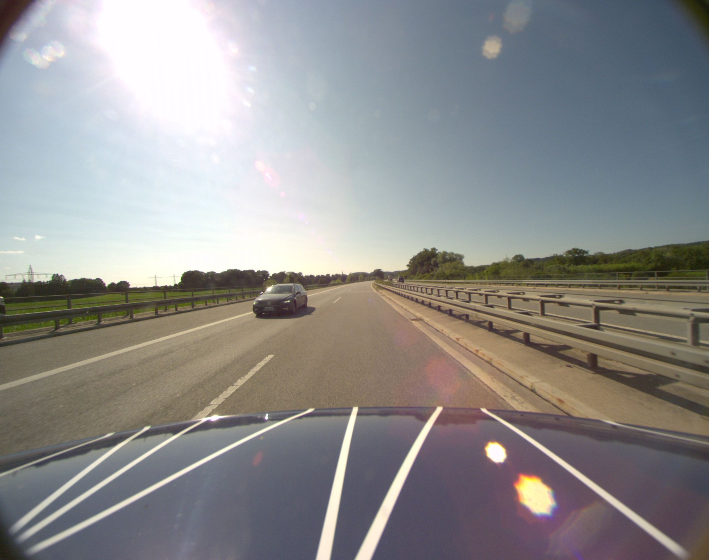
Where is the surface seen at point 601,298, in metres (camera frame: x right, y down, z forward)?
(13.24, 0.85, 13.45)

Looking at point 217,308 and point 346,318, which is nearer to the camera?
point 346,318

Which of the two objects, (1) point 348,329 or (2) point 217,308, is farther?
(2) point 217,308

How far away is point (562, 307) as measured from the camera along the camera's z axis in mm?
5164

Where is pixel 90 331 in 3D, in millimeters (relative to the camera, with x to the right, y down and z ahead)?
(-9338, 1702, 8751)

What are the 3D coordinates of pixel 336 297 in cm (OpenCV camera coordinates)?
(-180, 139, 2330)

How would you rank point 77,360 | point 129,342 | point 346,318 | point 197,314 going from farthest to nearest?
1. point 197,314
2. point 346,318
3. point 129,342
4. point 77,360

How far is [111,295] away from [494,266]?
52.6 m

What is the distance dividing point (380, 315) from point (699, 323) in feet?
29.2

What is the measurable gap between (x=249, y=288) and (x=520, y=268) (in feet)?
146

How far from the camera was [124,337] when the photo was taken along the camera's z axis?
7.99m

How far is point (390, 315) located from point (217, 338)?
683cm

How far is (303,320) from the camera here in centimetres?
1059

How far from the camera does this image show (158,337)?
7.81 meters

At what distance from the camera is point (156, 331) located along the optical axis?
8837mm

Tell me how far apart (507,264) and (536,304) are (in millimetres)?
46343

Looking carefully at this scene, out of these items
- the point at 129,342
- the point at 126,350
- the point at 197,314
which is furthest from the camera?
the point at 197,314

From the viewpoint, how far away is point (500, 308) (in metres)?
10.2

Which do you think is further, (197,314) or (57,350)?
(197,314)

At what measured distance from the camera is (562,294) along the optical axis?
1707cm

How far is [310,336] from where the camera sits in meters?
7.52

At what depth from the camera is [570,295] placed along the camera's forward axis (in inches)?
636

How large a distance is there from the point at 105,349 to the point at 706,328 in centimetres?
1145
